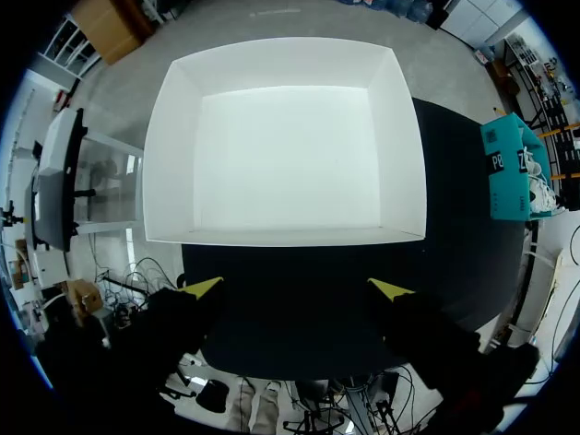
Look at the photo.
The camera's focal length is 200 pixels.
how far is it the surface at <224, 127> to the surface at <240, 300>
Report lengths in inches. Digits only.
13.9
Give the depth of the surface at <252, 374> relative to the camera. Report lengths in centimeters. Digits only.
37.1
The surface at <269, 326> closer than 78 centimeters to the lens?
Yes.
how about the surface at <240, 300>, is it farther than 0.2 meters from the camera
Yes.
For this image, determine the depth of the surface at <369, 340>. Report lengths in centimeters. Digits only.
35.8
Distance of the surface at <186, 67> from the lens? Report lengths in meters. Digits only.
0.241
